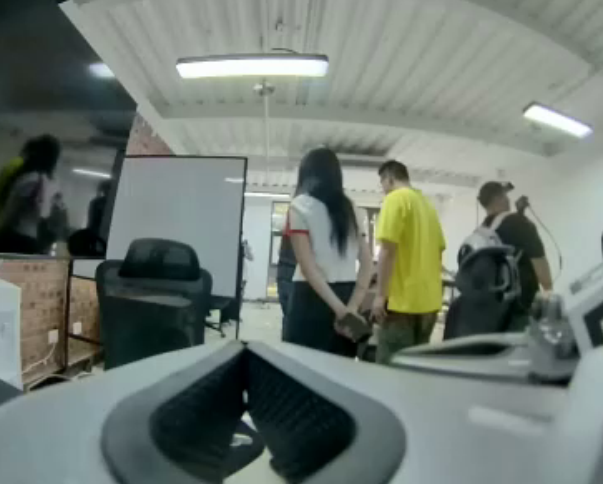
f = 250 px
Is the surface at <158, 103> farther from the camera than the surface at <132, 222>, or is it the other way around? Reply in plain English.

The surface at <158, 103> is further.

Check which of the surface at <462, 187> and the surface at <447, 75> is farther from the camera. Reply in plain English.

It would be the surface at <462, 187>.

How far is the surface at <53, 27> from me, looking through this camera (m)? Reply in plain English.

It's 0.30 m away.

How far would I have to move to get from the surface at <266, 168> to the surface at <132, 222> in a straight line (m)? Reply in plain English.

Approximately 3.08 m.

